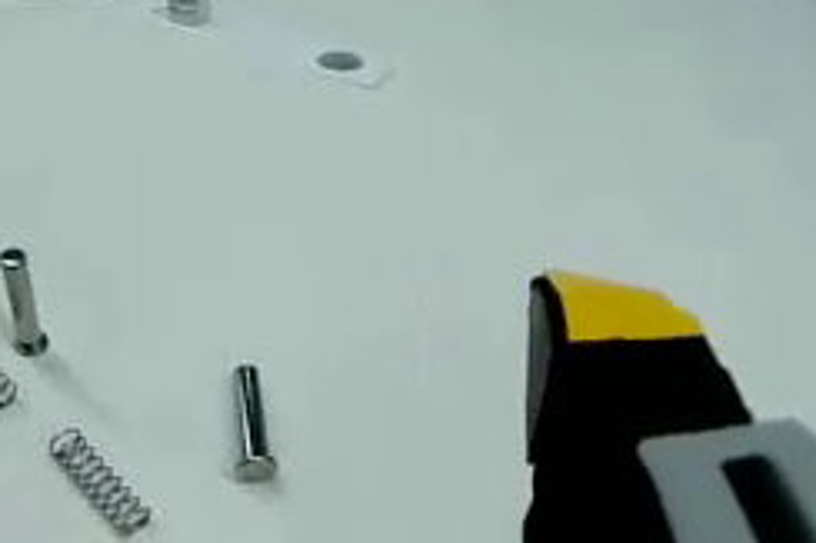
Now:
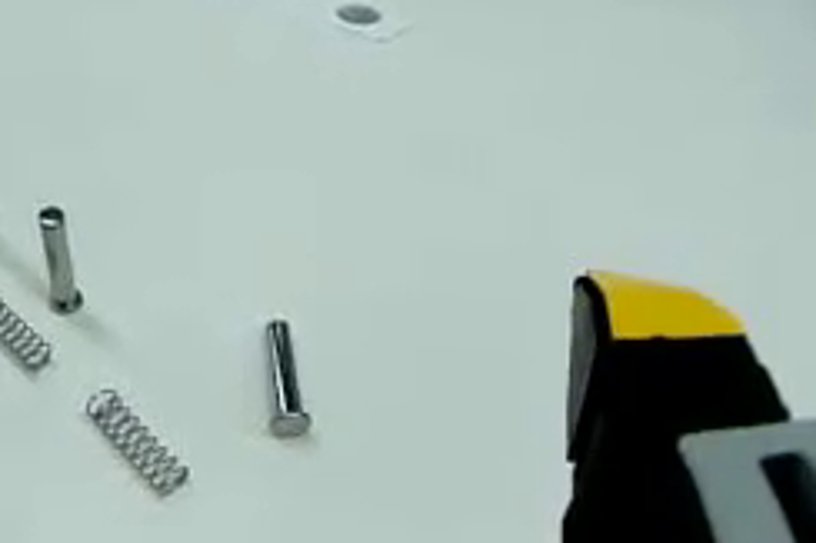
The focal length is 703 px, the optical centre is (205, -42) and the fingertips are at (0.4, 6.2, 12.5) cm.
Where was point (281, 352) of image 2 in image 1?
[248, 396]
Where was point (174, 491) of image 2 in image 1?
[137, 532]
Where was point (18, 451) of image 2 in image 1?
out of view
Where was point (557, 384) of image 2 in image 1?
[515, 391]
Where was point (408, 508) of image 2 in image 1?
out of view
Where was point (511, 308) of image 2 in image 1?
[485, 347]
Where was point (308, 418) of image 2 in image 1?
[274, 462]
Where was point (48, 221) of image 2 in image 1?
[9, 262]
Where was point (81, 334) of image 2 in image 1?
[45, 375]
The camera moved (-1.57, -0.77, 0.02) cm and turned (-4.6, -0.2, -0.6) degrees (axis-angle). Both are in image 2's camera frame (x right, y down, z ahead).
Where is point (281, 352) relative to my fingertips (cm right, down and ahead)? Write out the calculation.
Match in image 1: (248, 396)
Lens distortion: too large to triangulate
Depth ≈ 27.3 cm
Right of the camera ≈ 3.3 cm
Down from the camera ≈ 17.3 cm
From the fingertips = (right, down, depth) − fingertips = (3.3, 17.3, 27.3) − (0.4, 6.2, 12.5) = (2.9, 11.1, 14.8) cm
Between the fingers? no
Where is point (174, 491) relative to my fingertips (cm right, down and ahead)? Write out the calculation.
Match in image 1: (137, 532)
Lens distortion: too large to triangulate
Depth ≈ 21.2 cm
Right of the camera ≈ -1.2 cm
Down from the camera ≈ 20.4 cm
From the fingertips = (right, down, depth) − fingertips = (-1.2, 20.4, 21.2) − (0.4, 6.2, 12.5) = (-1.6, 14.2, 8.7) cm
Between the fingers? no
